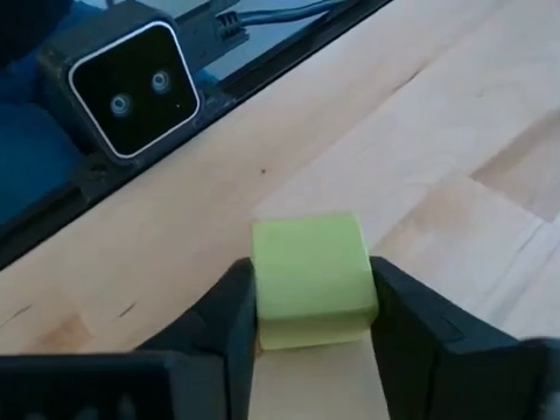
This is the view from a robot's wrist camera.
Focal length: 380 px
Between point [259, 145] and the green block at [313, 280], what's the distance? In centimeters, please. About 8.4 cm
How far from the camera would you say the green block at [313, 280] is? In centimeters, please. About 9.6 cm
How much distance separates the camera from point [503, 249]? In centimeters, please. About 12.7 cm
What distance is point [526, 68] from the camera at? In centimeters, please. About 17.5 cm
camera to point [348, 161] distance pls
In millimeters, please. About 154 mm
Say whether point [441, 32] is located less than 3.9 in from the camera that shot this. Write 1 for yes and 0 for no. 0
